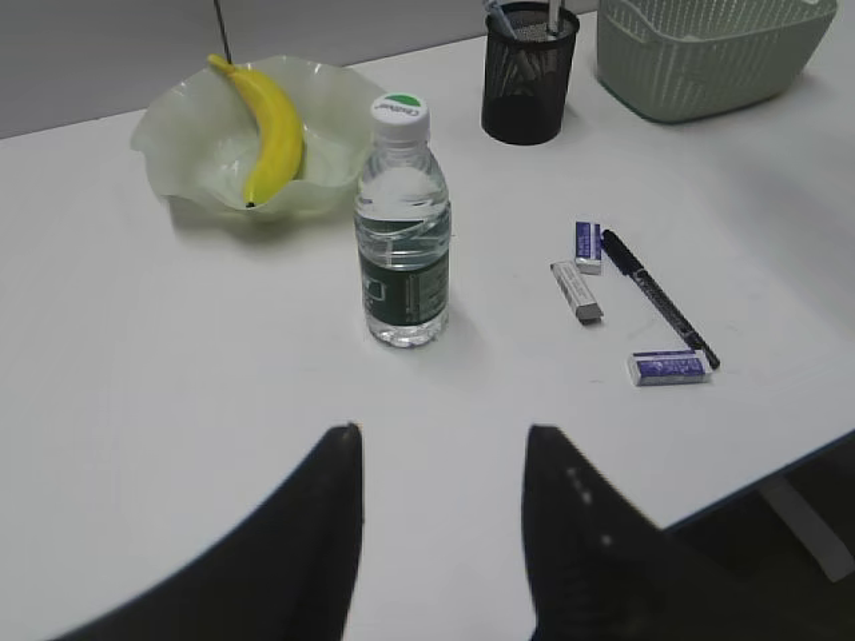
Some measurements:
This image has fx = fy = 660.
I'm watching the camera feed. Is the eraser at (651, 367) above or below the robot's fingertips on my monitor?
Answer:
Above
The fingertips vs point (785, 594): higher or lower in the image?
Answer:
Higher
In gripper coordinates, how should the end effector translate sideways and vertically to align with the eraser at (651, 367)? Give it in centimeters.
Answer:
14.2 centimeters to the right; 12.7 centimeters down
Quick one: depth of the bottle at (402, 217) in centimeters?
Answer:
37.0 centimeters
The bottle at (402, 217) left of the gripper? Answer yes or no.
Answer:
Yes
